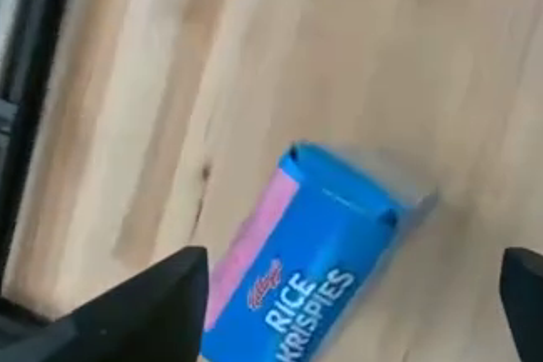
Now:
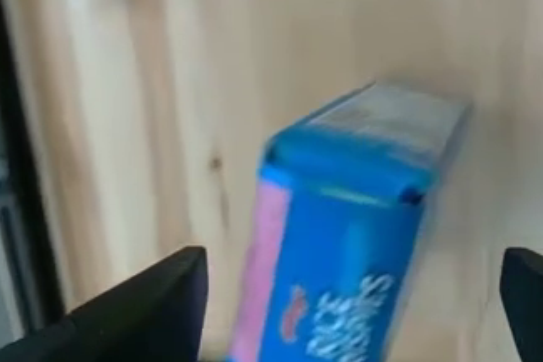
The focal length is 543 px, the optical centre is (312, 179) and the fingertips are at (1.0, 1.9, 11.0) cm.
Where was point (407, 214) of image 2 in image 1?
[383, 233]
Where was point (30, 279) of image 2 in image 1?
out of view
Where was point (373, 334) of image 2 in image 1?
[320, 323]
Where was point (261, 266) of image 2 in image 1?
[253, 236]
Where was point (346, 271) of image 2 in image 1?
[320, 260]
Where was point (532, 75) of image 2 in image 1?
[495, 183]
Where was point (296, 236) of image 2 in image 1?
[292, 220]
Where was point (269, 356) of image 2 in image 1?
[230, 317]
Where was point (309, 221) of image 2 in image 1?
[307, 211]
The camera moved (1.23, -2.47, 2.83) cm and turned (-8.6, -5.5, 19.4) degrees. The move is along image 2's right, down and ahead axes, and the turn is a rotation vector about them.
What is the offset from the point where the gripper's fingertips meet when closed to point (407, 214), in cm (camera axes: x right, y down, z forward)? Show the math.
Same point in image 1: (383, 233)
Lens distortion: small
Corrected for the turn = (383, 233) rotated by (8.6, 5.5, -19.4) degrees = (436, 117)
Shift in y = 117 - 214 = -97 px
Pixels from centre = 117 - 179 = -62 px
Depth = (focal length · move down - pixels from centre · move ahead) / shift = (543 · (-2.47) - (-62) · 2.83) / (-97) = (-1341.21 - (-175.46)) / (-97) = -1165.75 / (-97) = 12.0 cm
Right of the camera = (x - centre x) · depth / focal length = (407 - 312) · 12.0 / 543 = 2.1 cm
Down from the camera = (y - centre y) · depth / focal length = (214 - 179) · 12.0 / 543 = 0.8 cm
From the fingertips = (right, down, depth) - fingertips = (2.1, 0.8, 12.0) - (1.0, 1.9, 11.0) = (1.1, -1.1, 1.0) cm
Between the fingers? maybe
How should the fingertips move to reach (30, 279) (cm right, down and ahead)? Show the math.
Same point in image 1: out of view, so can't triangulate
Depth ≈ 30.8 cm
Right of the camera = (x - centre x) · depth / focal length = (30 - 312) · 30.8 / 543 = -16.0 cm
Down from the camera = (y - centre y) · depth / focal length = (279 - 179) · 30.8 / 543 = 5.7 cm
From the fingertips = (right, down, depth) - fingertips = (-16.0, 5.7, 30.8) - (1.0, 1.9, 11.0) = (-17.0, 3.8, 19.8) cm
Between the fingers? no
